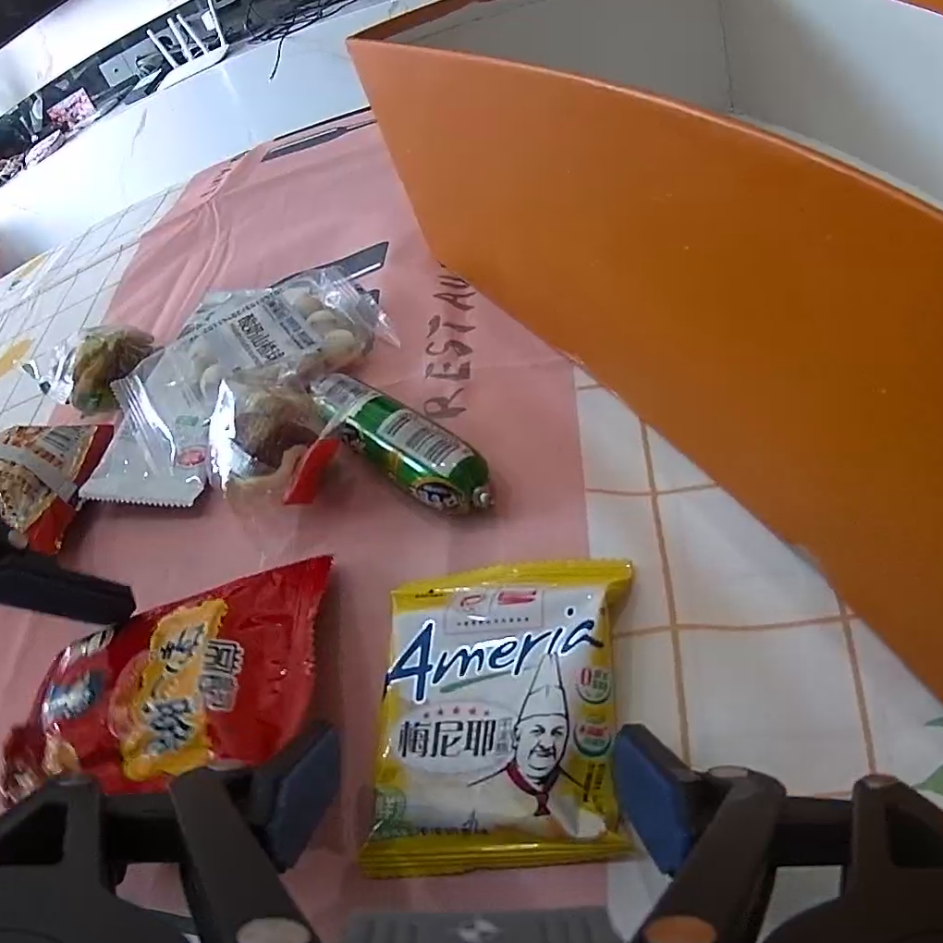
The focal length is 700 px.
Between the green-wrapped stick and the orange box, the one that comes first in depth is the orange box.
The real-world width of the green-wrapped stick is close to 0.8 inches.
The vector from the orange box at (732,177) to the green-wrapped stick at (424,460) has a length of 4.8 inches.
